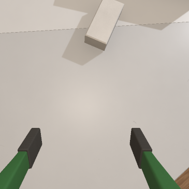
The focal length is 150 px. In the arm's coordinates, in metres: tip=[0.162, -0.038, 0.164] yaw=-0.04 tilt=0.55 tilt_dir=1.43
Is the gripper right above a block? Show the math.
Block: pixel (103, 23)
Spot straight below the gripper: (83, 131)
Offset right in the image: about 0.026 m
Offset up in the image: about 0.136 m
Image right, in the arm's axes = (cos(yaw), sin(yaw)) = (cos(-0.04), sin(-0.04)) = (0.999, -0.040)
Image up, in the arm's axes = (-sin(yaw), cos(yaw)) = (0.040, 0.999)
Move = offset right * image right + offset up * image up = 0.026 * (0.999, -0.040) + 0.136 * (0.040, 0.999) = (0.031, 0.135) m
Goal = tip + move = (0.162, -0.038) + (0.031, 0.135) = (0.193, 0.097) m
Length of the move = sqrt(0.031^2 + 0.135^2) = 0.139 m
Lined up (within 0.02 m)? 0.139 >= 0.02, so no
